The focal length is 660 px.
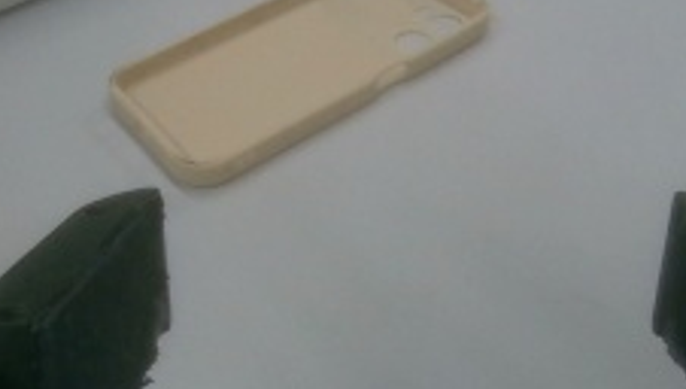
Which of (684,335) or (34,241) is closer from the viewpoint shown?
(684,335)

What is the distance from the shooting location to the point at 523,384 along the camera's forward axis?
195 millimetres

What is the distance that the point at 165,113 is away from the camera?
0.912 ft

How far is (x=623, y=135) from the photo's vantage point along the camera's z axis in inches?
10.40

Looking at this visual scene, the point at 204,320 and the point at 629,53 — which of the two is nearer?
the point at 204,320

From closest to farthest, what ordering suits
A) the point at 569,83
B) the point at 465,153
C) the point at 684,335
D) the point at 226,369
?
the point at 684,335, the point at 226,369, the point at 465,153, the point at 569,83

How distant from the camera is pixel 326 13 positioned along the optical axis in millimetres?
324

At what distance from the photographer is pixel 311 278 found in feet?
0.731

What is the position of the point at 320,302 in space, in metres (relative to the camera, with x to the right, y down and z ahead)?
(-0.007, 0.035, 0.217)

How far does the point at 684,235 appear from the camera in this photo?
9.1 cm

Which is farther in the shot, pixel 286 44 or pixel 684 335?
pixel 286 44

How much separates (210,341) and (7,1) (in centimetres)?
22.4

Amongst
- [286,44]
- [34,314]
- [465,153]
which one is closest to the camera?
[34,314]

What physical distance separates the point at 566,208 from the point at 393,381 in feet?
0.307

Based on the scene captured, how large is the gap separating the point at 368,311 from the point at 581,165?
0.105 m

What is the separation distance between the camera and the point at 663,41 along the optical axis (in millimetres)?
306

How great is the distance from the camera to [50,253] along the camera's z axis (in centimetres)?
7.8

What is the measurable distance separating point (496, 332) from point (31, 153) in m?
0.193

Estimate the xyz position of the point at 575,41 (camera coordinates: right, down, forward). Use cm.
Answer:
(10.9, -7.2, 30.7)

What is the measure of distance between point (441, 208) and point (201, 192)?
0.090m

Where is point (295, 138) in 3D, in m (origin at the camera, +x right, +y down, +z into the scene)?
(-0.019, -0.023, 0.265)

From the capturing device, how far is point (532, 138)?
26.5 centimetres
